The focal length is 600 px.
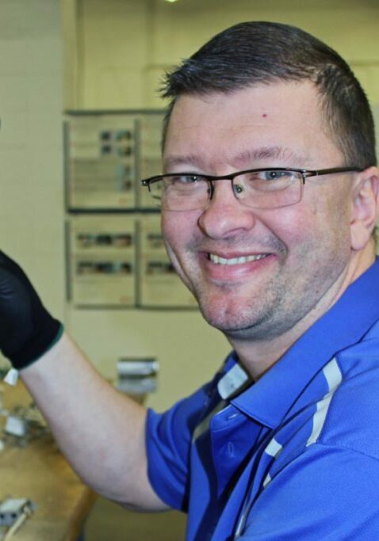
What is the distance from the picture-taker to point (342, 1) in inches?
124

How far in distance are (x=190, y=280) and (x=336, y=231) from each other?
230 millimetres

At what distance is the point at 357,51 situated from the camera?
319cm

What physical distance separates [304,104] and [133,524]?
2.07 m

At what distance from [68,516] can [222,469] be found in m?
0.35

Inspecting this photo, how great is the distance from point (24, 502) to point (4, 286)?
389 millimetres

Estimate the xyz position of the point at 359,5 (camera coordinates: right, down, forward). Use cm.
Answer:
(90, -140, 315)

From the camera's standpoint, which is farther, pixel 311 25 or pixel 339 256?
pixel 311 25

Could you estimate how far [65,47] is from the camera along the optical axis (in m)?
2.58

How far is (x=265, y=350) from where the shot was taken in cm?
88

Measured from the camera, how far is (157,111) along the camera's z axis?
8.66ft

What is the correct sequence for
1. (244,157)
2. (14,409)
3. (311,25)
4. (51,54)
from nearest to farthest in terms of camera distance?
(244,157)
(14,409)
(51,54)
(311,25)

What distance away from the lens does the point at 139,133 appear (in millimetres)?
2646

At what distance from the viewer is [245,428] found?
0.85 meters

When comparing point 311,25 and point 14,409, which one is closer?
point 14,409

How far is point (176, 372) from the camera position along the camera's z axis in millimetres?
2732

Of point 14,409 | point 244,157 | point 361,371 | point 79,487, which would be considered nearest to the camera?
point 361,371

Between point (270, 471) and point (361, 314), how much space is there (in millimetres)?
260

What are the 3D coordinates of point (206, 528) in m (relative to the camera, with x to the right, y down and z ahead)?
(0.03, 0.39, 0.89)

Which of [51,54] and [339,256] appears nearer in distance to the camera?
[339,256]

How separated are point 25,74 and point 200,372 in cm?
150

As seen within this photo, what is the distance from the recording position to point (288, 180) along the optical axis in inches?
31.0

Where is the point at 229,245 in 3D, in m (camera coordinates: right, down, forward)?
(0.05, -0.03, 0.81)
